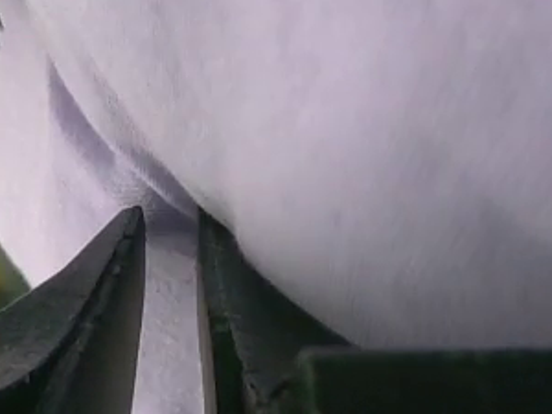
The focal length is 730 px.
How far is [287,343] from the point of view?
8.4cm

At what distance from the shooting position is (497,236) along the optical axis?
0.265 ft

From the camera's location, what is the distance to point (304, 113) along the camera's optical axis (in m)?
0.099

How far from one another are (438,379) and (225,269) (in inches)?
2.96

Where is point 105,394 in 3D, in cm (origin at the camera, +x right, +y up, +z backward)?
(-2.2, -2.4, -9.2)

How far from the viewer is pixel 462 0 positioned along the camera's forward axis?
2.79 inches

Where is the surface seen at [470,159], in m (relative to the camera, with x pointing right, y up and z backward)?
(0.020, 0.005, -0.079)

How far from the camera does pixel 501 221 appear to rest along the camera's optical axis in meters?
0.080

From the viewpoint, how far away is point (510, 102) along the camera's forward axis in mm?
72

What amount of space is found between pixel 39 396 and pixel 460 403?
33mm

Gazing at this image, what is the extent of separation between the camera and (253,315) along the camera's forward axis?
0.299ft

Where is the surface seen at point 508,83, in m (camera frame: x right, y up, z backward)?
(0.022, 0.012, -0.071)

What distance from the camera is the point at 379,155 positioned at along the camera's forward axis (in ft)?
0.296

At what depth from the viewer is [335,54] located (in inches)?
3.49

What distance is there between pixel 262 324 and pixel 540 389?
0.055 metres
